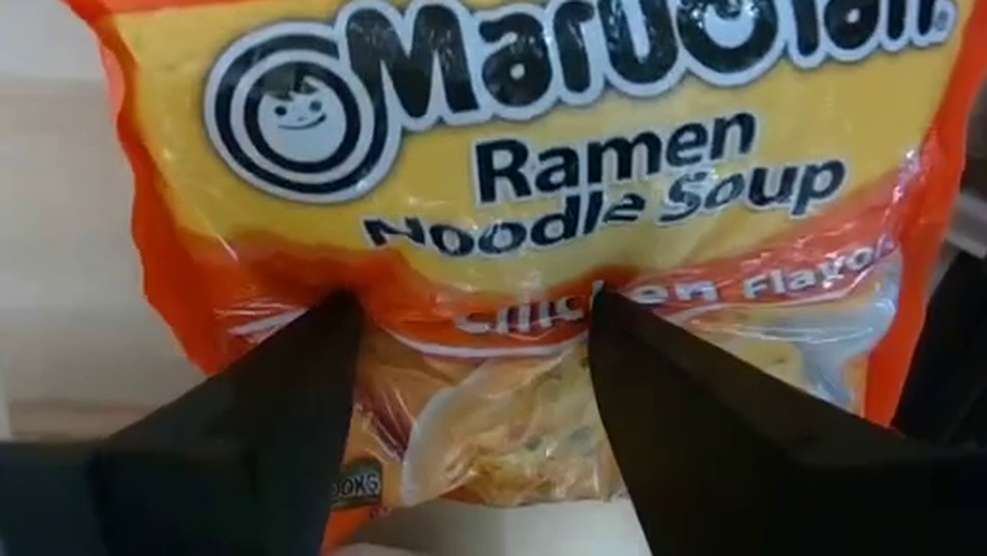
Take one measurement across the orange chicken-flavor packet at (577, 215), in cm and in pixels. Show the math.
Real span ≈ 12.5 cm
Opposite edges: (143, 261), (959, 175)
Apparent span = √((959 − 143)² + (261 − 175)²) = 821 px
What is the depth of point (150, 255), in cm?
8.7
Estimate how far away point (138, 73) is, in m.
0.071
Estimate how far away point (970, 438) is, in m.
0.157
